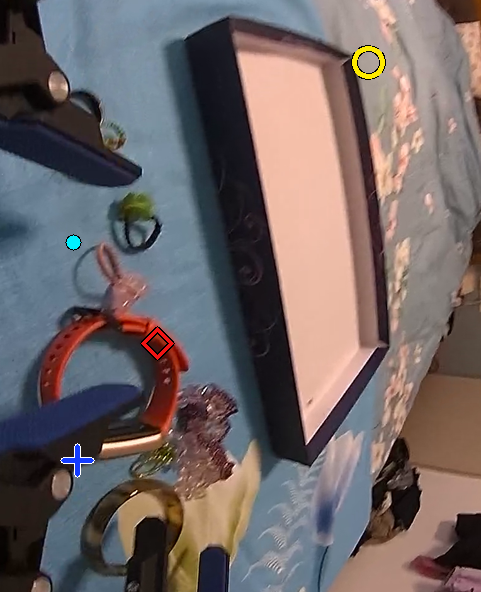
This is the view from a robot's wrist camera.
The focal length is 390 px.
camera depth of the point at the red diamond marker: 6.8 inches
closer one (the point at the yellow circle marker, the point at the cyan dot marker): the point at the cyan dot marker
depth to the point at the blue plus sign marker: 3.2 inches
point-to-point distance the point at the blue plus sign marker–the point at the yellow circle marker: 25.0 inches
